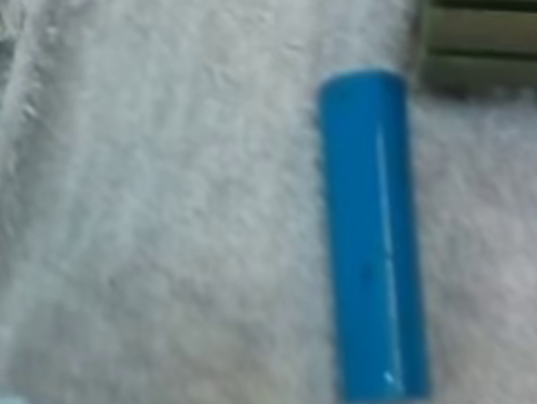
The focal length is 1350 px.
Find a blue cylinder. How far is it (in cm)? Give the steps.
Position in the image: (364, 103)
Edges: (360, 72), (387, 403)
Span in pixels = sqrt((387 - 360)**2 + (403 - 72)**2) = 332 px
Real span ~ 6.5 cm
Depth = focal length * real span / span in pixels = 1350 * 6.5 / 332 = 26.4 cm
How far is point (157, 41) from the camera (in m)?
0.287
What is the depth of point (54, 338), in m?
0.281
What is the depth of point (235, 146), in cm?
28.3
